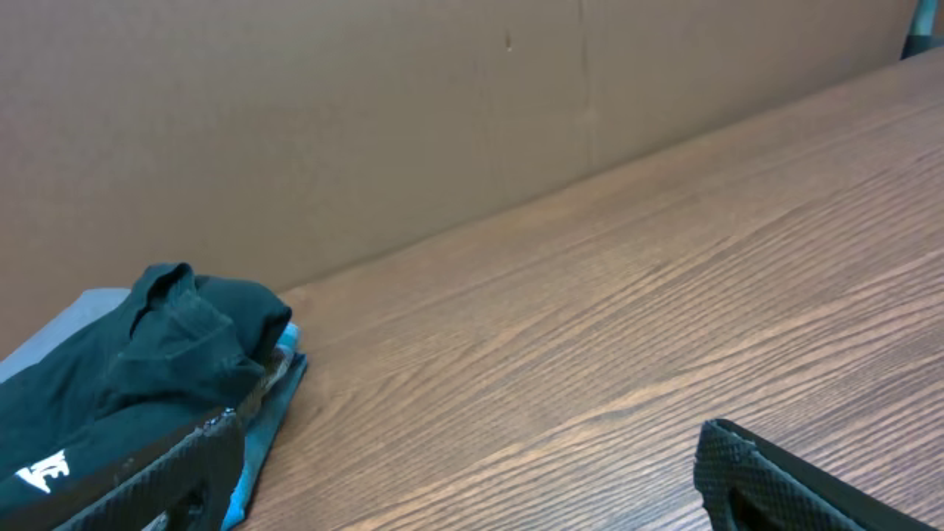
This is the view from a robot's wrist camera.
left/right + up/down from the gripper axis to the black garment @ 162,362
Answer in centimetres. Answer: The alignment correction needed for the black garment @ 162,362 in the gripper frame is 19.4 cm to the left and 11.2 cm down.
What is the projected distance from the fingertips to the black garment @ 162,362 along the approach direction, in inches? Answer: The axial distance from the jaws to the black garment @ 162,362 is 6.6 in.
